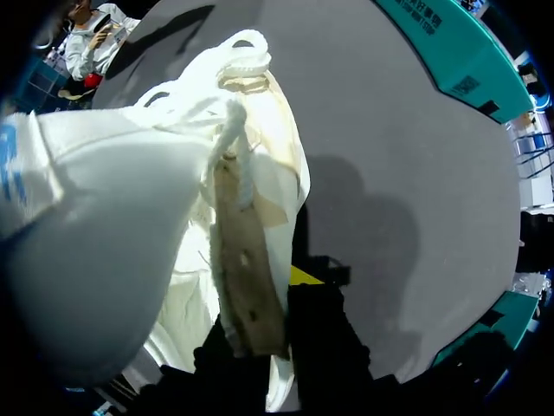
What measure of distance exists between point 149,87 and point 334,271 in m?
0.31

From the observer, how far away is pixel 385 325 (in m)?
0.14

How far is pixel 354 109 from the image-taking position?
0.15 m

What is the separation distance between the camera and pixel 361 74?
158 millimetres

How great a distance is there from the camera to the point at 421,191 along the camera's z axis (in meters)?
0.14

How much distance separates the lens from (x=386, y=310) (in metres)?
0.14

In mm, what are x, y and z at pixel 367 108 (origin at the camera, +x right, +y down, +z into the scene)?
(87, -91, 154)

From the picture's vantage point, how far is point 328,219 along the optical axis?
0.15 m

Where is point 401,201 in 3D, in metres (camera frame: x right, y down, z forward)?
(0.113, 0.002, 0.146)

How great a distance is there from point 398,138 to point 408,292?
158 millimetres

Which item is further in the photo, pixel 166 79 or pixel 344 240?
pixel 166 79

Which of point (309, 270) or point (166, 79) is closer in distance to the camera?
point (309, 270)

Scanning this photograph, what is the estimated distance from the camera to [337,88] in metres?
0.16

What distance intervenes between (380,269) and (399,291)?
0.04m

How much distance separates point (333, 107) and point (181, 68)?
0.20m

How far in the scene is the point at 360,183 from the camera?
0.15m

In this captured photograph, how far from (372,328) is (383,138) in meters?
0.19

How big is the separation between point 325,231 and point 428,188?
123mm

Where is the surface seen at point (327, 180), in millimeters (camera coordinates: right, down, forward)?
(39, -16, 149)

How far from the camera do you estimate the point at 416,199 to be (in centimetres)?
14.5
